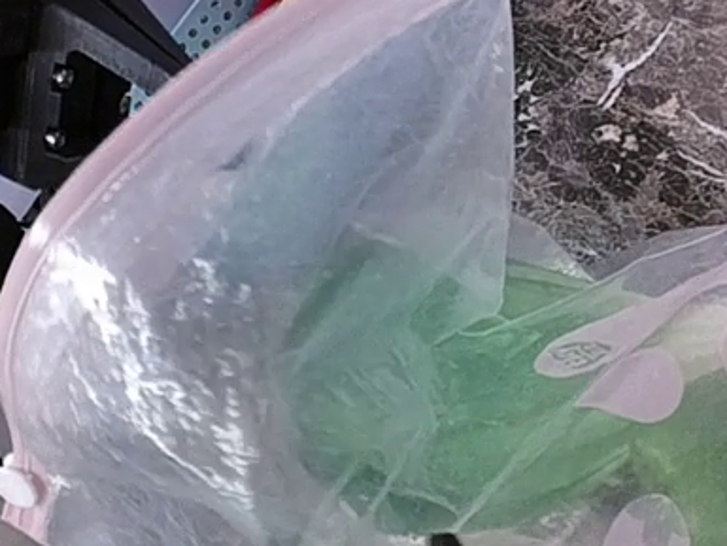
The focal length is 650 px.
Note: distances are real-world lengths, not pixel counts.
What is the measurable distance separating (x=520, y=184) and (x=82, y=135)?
0.768 feet

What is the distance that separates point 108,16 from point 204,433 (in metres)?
0.14

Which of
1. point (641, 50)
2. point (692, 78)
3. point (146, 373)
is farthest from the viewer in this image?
point (641, 50)

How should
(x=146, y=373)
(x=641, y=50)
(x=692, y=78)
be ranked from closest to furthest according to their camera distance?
1. (x=146, y=373)
2. (x=692, y=78)
3. (x=641, y=50)

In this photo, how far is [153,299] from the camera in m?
0.10

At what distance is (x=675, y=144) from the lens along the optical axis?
11.94 inches

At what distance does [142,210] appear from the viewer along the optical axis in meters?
0.10

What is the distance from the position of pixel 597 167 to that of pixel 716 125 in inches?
2.69

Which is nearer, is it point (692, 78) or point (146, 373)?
point (146, 373)

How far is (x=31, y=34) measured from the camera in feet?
0.58

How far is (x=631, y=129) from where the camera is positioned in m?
0.32

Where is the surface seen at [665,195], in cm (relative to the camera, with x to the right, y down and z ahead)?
(15.1, -3.7, 29.8)

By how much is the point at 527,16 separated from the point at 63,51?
1.017 feet

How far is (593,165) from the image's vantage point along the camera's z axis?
1.074 ft

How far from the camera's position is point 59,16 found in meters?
0.17

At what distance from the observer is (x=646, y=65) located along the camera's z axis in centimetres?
32.8

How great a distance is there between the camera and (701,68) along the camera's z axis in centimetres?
30.8

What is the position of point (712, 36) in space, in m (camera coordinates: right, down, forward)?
(0.196, -0.129, 0.309)

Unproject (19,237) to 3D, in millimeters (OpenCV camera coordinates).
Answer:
(-297, -28, 506)

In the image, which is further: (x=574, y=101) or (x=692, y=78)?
(x=574, y=101)

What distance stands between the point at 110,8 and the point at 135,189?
12.6 cm

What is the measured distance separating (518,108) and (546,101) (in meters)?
0.02
